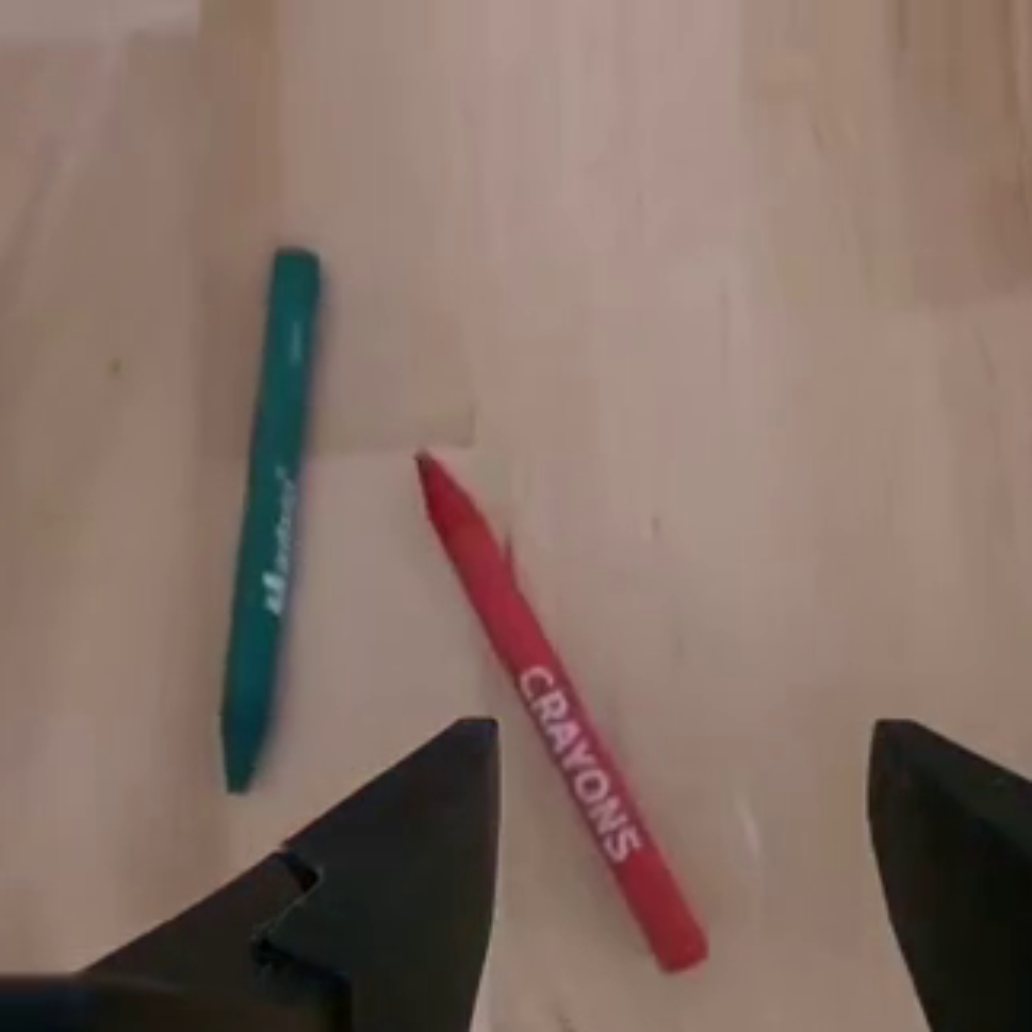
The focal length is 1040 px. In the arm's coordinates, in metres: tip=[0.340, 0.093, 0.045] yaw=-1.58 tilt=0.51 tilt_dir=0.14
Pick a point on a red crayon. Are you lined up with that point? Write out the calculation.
Red crayon: pixel (557, 717)
Where the gripper would land: (695, 746)
Error right in the picture ~ -0.021 m
Error up in the picture ~ 0.004 m
Picture right, in the arm's axes = (cos(yaw), sin(yaw)) = (cos(-1.58), sin(-1.58)) = (-0.009, -1.000)
Picture up, in the arm's axes = (-sin(yaw), cos(yaw)) = (1.000, -0.009)
Move = error right * picture right + error up * picture up = -0.021 * (-0.009, -1.000) + 0.004 * (1.000, -0.009) = (0.004, 0.021) m
New position = tip + move = (0.340, 0.093) + (0.004, 0.021) = (0.344, 0.114) m
Length of the move = sqrt(0.004**2 + 0.021**2) = 0.021 m
Lined up (within 0.02 m)? 0.021 >= 0.02, so no
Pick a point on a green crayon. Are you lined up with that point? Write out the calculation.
Green crayon: pixel (266, 522)
Where the gripper would land: (695, 746)
Error right in the picture ~ -0.068 m
Error up in the picture ~ 0.034 m
Picture right, in the arm's axes = (cos(yaw), sin(yaw)) = (cos(-1.58), sin(-1.58)) = (-0.009, -1.000)
Picture up, in the arm's axes = (-sin(yaw), cos(yaw)) = (1.000, -0.009)
Move = error right * picture right + error up * picture up = -0.068 * (-0.009, -1.000) + 0.034 * (1.000, -0.009) = (0.035, 0.068) m
New position = tip + move = (0.340, 0.093) + (0.035, 0.068) = (0.375, 0.161) m
Length of the move = sqrt(0.035**2 + 0.068**2) = 0.076 m
Lined up (within 0.02 m)? 0.076 >= 0.02, so no
